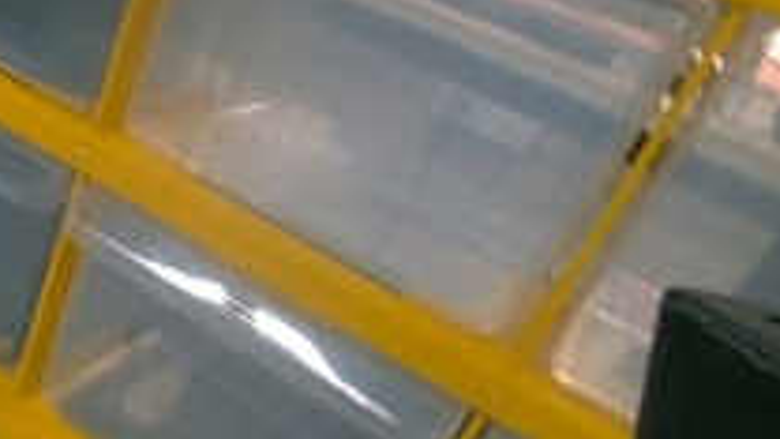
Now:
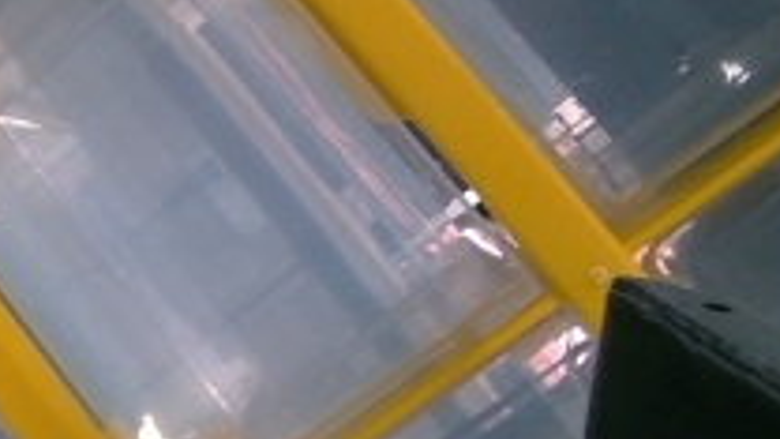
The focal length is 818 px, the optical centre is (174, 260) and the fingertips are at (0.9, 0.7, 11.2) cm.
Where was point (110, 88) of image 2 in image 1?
[309, 57]
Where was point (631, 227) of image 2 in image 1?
out of view
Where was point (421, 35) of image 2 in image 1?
out of view
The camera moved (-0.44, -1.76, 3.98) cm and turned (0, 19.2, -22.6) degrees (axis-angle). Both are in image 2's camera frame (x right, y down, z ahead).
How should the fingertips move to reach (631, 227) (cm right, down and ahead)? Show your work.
Match in image 1: out of view, so can't triangulate
Depth ≈ 13.3 cm
Right of the camera = (x - centre x) × depth / focal length = (631 - 174) × 13.3 / 818 = 7.4 cm
Down from the camera = (y - centre y) × depth / focal length = (227 - 260) × 13.3 / 818 = -0.5 cm
Offset = (right, down, depth) - fingertips = (7.4, -0.5, 13.3) - (0.9, 0.7, 11.2) = (6.5, -1.2, 2.1) cm
Is that point where the fingertips would close? no
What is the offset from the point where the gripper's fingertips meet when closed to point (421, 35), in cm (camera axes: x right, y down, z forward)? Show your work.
Match in image 1: out of view, so can't triangulate
Depth ≈ 13.4 cm
Right of the camera = (x - centre x) × depth / focal length = (421 - 174) × 13.4 / 818 = 4.0 cm
Down from the camera = (y - centre y) × depth / focal length = (35 - 260) × 13.4 / 818 = -3.7 cm
Offset = (right, down, depth) - fingertips = (4.0, -3.7, 13.4) - (0.9, 0.7, 11.2) = (3.1, -4.4, 2.2) cm
Is that point where the fingertips would close? no
